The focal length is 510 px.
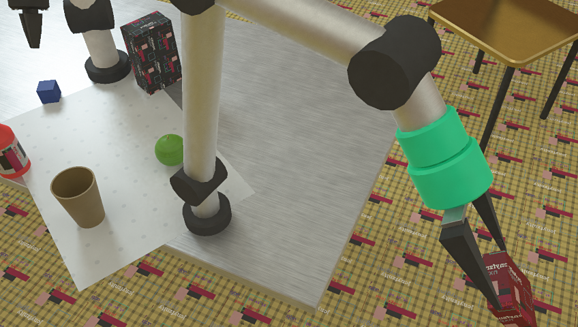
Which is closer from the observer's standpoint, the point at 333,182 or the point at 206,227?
the point at 206,227

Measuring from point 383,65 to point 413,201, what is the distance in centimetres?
143.9

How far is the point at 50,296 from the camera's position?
1645 mm

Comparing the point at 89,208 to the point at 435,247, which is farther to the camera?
the point at 435,247

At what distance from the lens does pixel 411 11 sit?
2744mm

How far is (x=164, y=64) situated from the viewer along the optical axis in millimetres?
1252

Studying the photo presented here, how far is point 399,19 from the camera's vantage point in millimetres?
534

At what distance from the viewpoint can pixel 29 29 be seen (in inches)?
30.32

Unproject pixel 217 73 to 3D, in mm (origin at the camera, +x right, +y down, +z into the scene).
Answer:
(-97, -121, 686)

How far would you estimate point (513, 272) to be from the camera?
0.603 m

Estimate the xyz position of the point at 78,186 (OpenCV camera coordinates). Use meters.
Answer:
(-0.414, 0.045, 0.996)

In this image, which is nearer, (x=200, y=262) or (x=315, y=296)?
(x=315, y=296)

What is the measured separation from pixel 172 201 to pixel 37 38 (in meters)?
0.404

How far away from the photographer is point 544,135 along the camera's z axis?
6.829 feet

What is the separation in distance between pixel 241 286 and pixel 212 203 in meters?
0.776

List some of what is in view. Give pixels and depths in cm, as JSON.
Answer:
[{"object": "cup", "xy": [84, 204], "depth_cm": 94.0}, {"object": "box", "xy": [510, 291], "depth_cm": 57.0}, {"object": "cube", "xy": [48, 91], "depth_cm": 124.0}]

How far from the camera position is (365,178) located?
107.2 centimetres

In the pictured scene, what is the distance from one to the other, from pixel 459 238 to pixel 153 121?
876 mm
